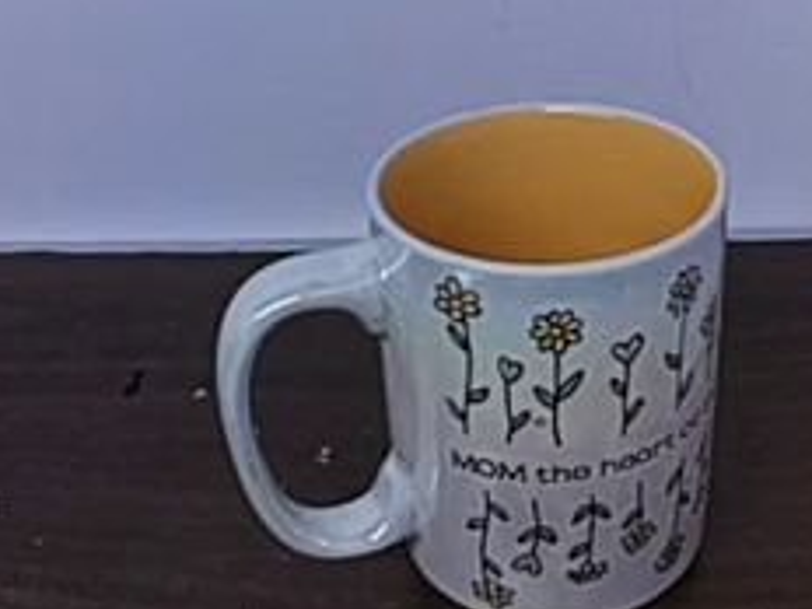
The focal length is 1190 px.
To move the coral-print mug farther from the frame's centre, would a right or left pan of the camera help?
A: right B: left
B
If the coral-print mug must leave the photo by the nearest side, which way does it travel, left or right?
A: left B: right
B
